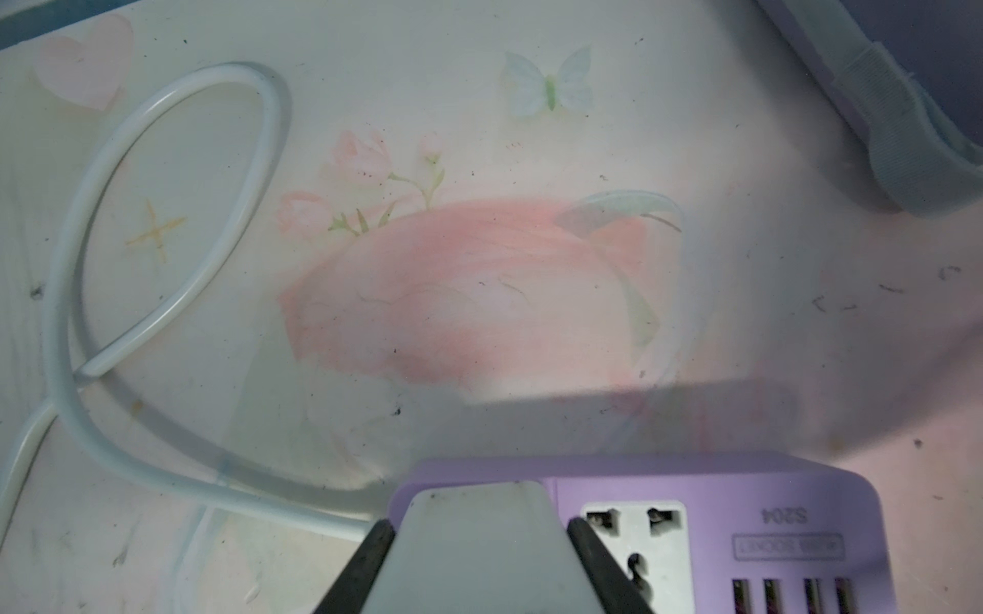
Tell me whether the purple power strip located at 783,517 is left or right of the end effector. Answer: Right
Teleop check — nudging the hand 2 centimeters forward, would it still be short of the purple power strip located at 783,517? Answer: Nope
